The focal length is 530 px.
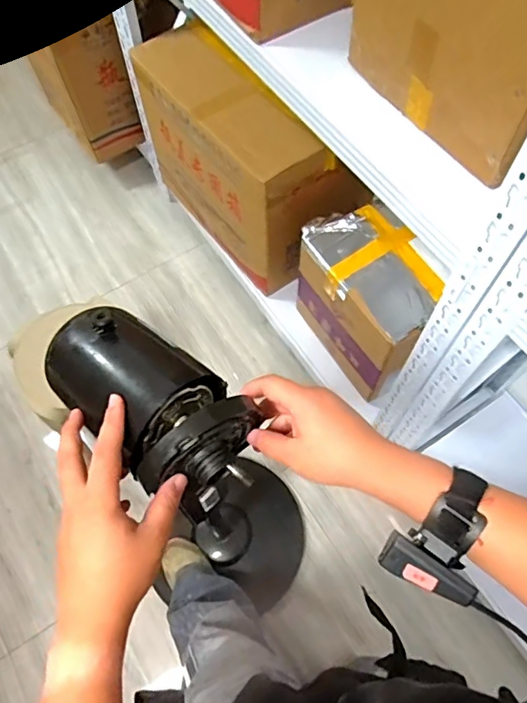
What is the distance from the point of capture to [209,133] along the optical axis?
1216mm

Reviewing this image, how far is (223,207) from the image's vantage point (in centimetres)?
135.8

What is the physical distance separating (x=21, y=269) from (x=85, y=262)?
0.723 ft

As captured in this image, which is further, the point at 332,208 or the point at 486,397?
the point at 486,397

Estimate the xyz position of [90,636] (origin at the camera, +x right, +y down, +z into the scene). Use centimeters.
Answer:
(-10.9, 17.9, 33.1)

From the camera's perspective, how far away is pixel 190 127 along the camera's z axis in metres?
1.290

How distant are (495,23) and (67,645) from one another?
0.682 metres

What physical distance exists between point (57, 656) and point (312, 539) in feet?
3.578

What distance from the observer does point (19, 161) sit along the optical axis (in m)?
1.997

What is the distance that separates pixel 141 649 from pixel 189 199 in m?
1.199

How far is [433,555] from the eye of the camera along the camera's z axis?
0.398 metres

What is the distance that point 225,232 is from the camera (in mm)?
1459

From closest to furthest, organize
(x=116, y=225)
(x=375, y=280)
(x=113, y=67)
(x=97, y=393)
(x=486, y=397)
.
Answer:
(x=97, y=393) → (x=375, y=280) → (x=486, y=397) → (x=113, y=67) → (x=116, y=225)

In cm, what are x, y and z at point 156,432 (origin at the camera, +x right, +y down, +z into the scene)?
(-8.7, 6.6, 42.9)

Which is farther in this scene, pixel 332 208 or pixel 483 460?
pixel 483 460

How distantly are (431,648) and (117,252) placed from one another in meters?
1.487

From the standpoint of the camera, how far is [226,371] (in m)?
1.492

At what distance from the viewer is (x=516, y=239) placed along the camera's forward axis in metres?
0.585

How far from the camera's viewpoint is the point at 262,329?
1.698 m

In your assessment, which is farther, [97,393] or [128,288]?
[128,288]

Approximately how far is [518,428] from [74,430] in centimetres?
125.1

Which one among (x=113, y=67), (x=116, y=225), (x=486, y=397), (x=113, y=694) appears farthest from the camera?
(x=116, y=225)

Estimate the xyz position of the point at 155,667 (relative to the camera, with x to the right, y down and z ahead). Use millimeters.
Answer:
(-255, 744, 1240)
